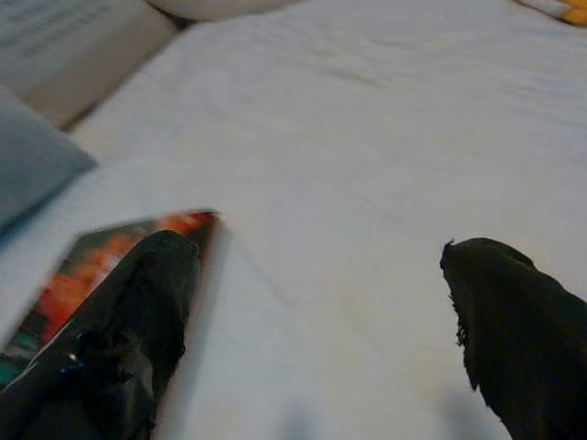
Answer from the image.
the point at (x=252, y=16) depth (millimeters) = 935
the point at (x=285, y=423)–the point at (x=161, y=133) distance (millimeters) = 439
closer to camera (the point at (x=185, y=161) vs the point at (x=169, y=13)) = point at (x=185, y=161)
